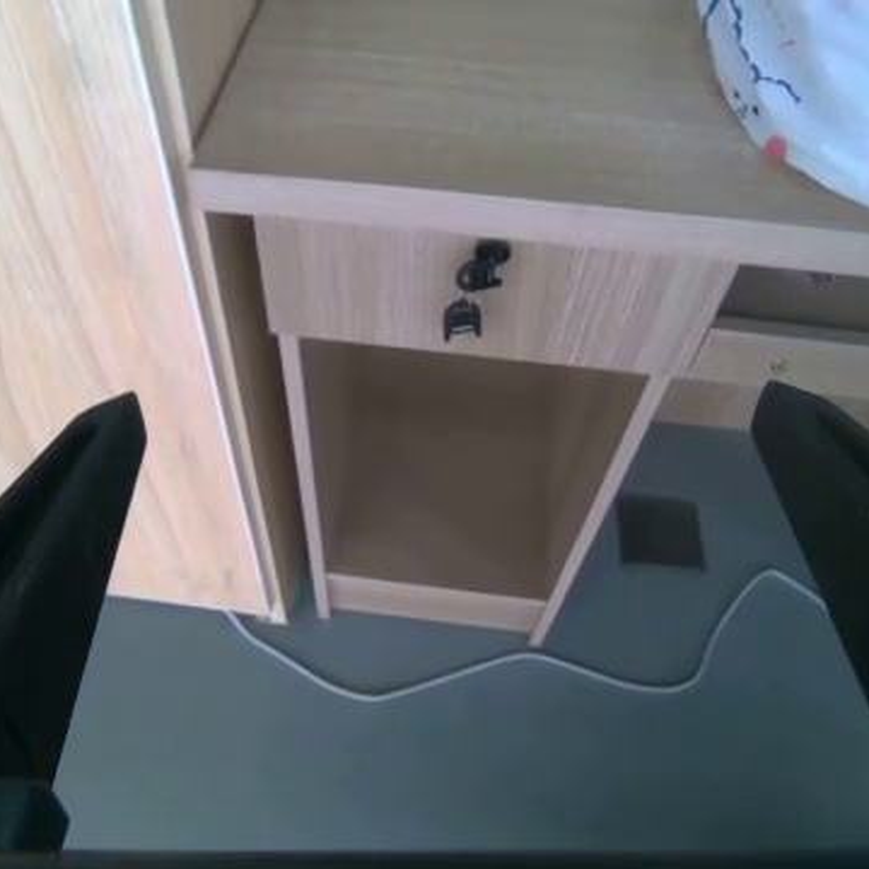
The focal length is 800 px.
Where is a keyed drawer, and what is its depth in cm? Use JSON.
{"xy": [595, 310], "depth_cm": 48.8}
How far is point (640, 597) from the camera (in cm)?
103.1
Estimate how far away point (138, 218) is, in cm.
44.8
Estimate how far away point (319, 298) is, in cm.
50.2
